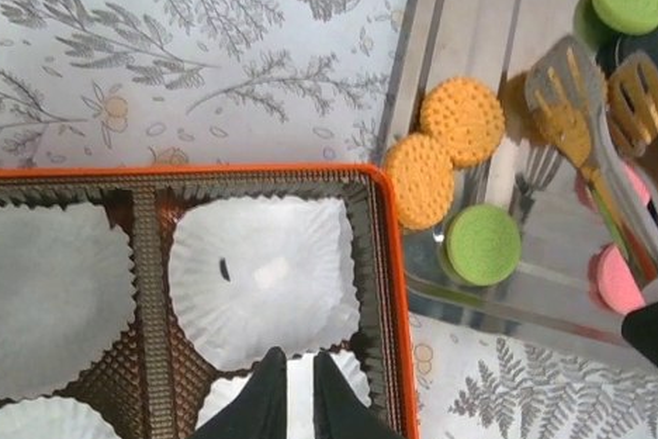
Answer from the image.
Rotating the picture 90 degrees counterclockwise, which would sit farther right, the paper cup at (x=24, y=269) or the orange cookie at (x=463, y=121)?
the paper cup

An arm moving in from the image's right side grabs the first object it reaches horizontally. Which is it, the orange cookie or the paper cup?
the orange cookie

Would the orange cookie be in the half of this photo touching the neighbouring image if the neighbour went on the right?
yes

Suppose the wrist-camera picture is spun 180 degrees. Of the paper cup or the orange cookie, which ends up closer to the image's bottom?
the orange cookie

